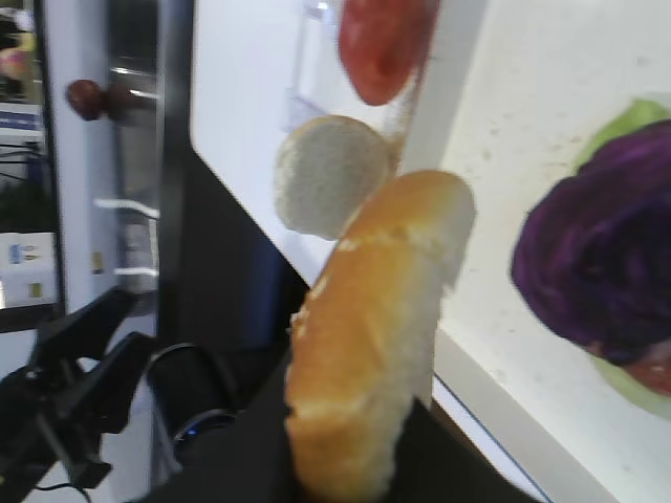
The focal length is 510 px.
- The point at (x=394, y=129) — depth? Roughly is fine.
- ~0.34 m
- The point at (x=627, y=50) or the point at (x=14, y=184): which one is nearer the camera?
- The point at (x=627, y=50)
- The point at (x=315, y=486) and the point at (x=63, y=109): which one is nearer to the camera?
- The point at (x=315, y=486)
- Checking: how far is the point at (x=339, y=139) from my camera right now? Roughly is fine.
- ~0.32 m
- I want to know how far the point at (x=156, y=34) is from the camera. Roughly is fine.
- ~0.70 m
